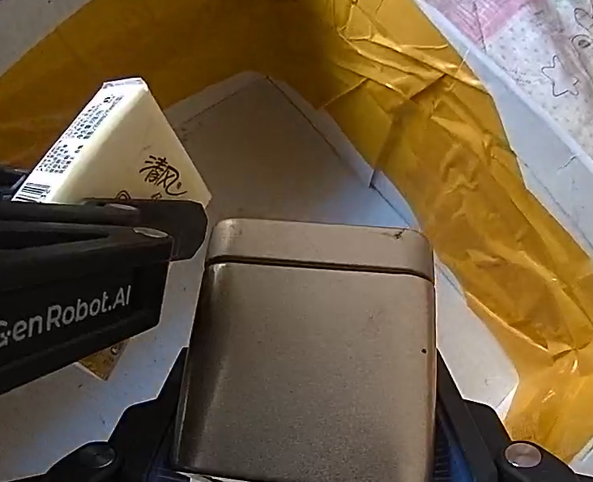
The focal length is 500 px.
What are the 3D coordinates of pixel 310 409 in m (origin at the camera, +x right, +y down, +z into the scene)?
(0.002, 0.028, 0.081)

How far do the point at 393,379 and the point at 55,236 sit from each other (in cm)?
6.1

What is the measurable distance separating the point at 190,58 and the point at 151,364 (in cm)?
14.5

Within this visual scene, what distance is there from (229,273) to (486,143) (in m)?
0.109

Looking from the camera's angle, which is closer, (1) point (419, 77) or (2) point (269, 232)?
(2) point (269, 232)

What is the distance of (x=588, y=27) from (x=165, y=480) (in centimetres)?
39.8

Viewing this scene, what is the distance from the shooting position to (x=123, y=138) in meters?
0.129

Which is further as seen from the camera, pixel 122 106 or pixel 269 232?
pixel 122 106

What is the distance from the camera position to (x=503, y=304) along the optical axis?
0.667 ft

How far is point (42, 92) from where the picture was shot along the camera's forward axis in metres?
0.182

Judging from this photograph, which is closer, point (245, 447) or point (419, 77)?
point (245, 447)

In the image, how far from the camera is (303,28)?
0.687ft

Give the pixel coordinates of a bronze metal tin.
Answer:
[309,371]

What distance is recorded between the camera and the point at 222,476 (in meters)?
0.077

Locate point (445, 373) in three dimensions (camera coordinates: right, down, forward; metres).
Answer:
(0.030, 0.027, 0.097)

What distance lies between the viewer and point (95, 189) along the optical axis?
124 millimetres

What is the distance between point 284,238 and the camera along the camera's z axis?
9.5cm

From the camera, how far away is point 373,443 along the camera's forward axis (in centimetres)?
7.7
